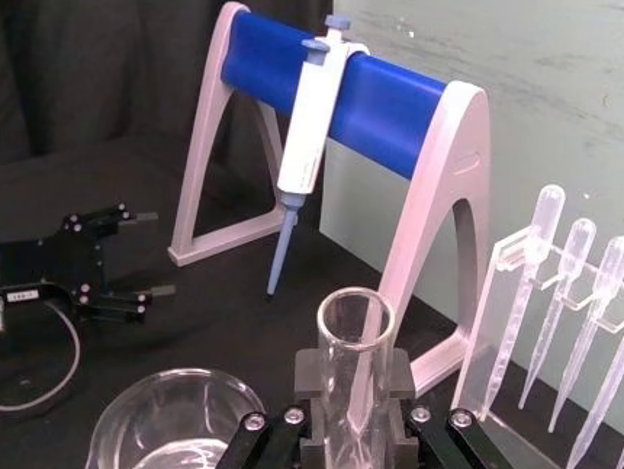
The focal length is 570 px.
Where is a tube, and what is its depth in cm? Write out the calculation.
Position in the image: (356, 320)
Opposite edges: (322, 385), (389, 385)
Size in the image = 389 - 322 = 67 px
Physical size ≈ 1.6 cm
Distance = focal length · physical size / size in the image = 570 · 1.6 / 67 = 13.6 cm
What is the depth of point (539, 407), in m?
0.49
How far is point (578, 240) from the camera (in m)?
0.34
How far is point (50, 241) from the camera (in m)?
0.45
